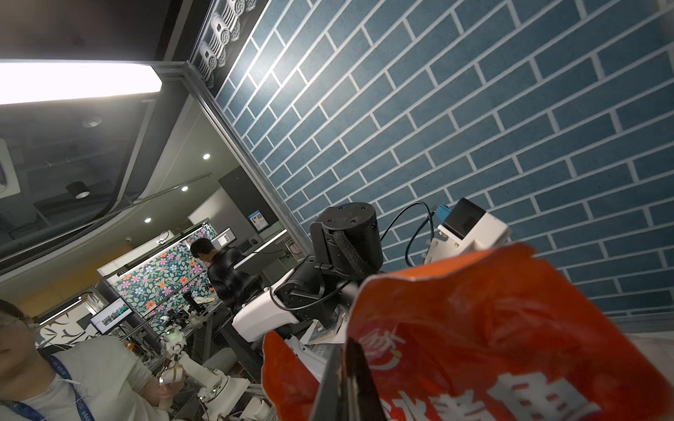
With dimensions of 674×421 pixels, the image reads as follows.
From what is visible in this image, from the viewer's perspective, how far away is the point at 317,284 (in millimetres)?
267

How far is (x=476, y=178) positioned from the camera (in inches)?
18.29

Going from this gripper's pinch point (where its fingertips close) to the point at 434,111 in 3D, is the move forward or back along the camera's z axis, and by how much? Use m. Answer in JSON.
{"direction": "forward", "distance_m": 0.346}

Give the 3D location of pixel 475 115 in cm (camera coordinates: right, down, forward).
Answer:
(24.1, -16.7, 41.8)

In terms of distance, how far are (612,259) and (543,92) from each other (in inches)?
12.21

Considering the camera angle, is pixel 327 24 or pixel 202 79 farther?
pixel 202 79

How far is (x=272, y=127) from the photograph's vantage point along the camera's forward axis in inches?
24.38

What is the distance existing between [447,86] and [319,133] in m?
0.282

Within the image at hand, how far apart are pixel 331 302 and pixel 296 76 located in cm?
46.7

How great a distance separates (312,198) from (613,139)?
0.585 meters

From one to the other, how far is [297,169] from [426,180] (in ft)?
1.097

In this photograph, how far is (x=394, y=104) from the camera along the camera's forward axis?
1.527 feet

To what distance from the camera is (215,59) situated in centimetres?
59.9

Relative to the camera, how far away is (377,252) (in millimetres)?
237

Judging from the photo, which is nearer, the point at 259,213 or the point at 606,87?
the point at 606,87

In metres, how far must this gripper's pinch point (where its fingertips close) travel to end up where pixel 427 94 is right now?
0.456

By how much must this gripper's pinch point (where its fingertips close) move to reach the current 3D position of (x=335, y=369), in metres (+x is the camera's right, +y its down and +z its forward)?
(-0.002, -0.004, -0.018)

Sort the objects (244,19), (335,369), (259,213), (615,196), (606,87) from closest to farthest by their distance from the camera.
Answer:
(335,369) → (606,87) → (615,196) → (244,19) → (259,213)

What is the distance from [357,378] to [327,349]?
33.41 inches

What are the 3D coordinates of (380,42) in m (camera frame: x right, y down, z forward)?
(0.076, -0.293, 0.428)

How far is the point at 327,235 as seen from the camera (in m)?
0.239

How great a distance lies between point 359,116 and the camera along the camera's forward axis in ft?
1.662

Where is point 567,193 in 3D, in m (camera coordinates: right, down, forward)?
(0.399, -0.037, 0.411)

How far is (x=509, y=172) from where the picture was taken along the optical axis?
435 millimetres

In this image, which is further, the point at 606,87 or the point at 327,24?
the point at 327,24

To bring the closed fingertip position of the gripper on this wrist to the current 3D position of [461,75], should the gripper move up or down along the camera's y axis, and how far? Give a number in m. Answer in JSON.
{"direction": "up", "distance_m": 0.272}

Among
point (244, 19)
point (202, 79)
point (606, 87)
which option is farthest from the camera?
point (202, 79)
